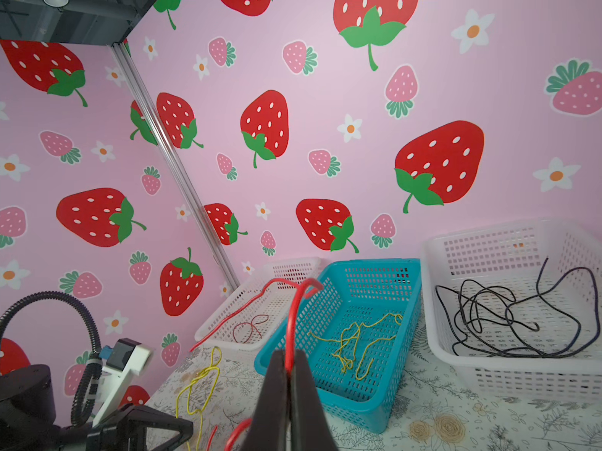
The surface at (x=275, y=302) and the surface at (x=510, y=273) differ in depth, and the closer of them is the surface at (x=510, y=273).
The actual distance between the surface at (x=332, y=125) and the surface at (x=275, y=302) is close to 55.4 centimetres.
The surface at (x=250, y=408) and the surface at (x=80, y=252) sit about 59.0 centimetres from each other.
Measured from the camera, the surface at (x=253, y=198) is 87.7 centimetres away.
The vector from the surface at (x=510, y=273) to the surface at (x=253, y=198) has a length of 71.1 centimetres.
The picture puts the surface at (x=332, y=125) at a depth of 66.4 centimetres.
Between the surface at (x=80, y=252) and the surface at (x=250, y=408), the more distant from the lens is the surface at (x=80, y=252).
